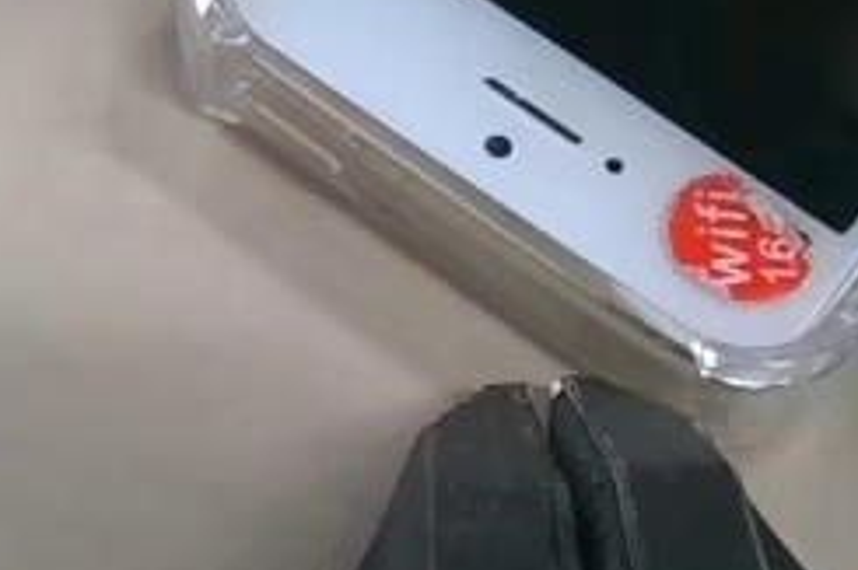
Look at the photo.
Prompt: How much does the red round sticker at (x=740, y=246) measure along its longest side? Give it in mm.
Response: 11

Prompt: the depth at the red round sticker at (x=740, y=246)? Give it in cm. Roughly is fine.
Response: 11

